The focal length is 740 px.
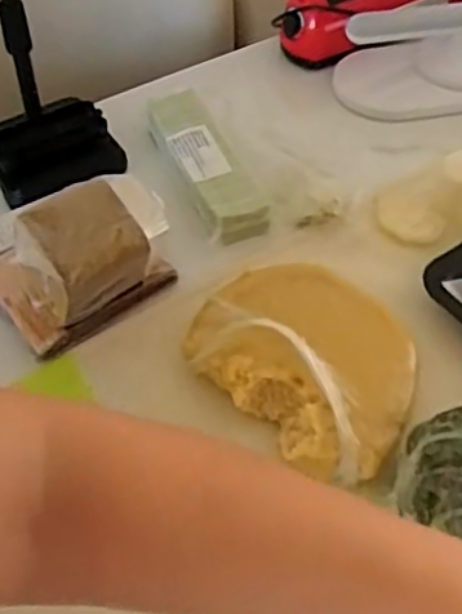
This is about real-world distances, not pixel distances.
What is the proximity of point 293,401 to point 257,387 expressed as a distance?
0.027m

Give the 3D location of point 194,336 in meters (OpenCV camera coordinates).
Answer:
(-0.028, 0.020, 0.554)

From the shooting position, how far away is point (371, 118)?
2.545ft

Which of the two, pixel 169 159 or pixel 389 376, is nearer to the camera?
pixel 389 376

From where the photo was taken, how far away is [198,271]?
0.630m

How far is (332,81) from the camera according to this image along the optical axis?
799 mm

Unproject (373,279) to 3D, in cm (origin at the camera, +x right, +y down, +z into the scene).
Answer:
(11.9, -2.5, 63.3)

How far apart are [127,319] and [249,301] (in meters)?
0.105

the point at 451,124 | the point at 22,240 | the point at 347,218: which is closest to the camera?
the point at 22,240

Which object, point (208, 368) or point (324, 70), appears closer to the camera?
point (208, 368)

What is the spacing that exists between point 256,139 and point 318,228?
128mm

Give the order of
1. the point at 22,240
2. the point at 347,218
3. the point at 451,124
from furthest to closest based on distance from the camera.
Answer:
the point at 451,124 → the point at 347,218 → the point at 22,240

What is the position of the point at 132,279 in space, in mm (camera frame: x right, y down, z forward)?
(-78, -22, 579)

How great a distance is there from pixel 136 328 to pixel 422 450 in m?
0.241

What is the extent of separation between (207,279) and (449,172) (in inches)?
9.13

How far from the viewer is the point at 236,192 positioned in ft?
2.083

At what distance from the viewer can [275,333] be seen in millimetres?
539

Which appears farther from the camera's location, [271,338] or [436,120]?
[436,120]

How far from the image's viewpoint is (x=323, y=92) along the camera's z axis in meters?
0.795

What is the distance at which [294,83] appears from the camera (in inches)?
31.53

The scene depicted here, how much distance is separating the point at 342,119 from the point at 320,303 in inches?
11.04

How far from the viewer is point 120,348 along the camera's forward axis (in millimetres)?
603

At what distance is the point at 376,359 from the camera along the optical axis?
0.550 meters
